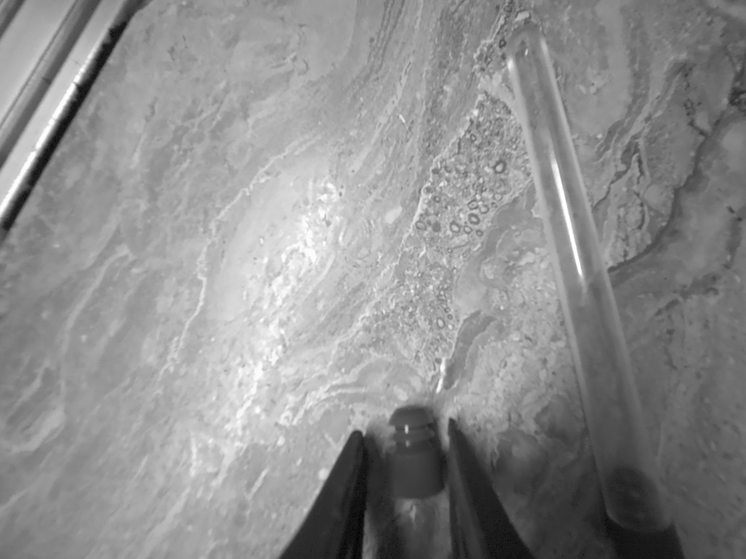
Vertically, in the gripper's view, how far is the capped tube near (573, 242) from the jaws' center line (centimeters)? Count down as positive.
-5
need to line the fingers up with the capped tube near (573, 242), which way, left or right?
right
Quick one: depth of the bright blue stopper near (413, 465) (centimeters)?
9
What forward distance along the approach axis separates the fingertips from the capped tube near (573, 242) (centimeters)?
4
